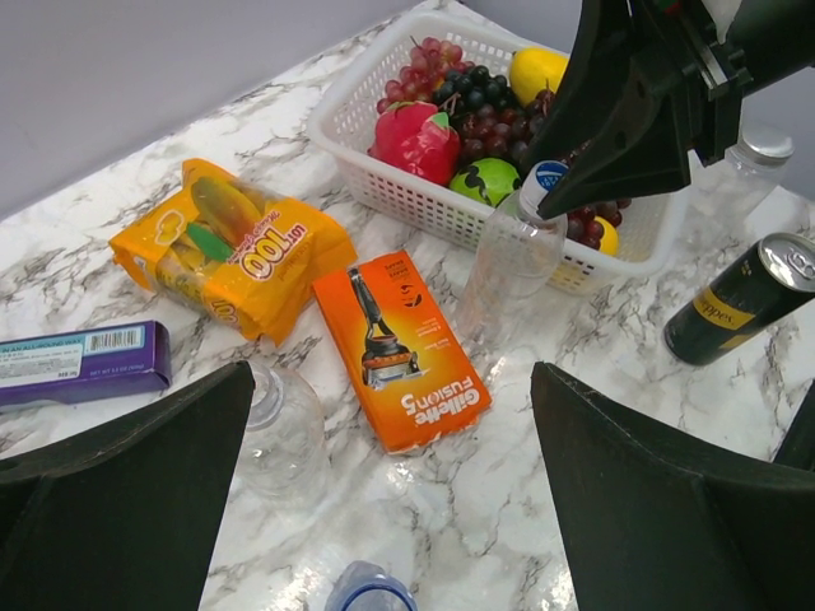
(1) Which direction of camera yaw, right or left, would bring the metal lid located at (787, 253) closer to the middle of the image?
Solution: right
(2) Suppose two grippers wait at opposite side edges of the image. Which one, left or right, has the shorter reach to the metal lid?
Solution: right
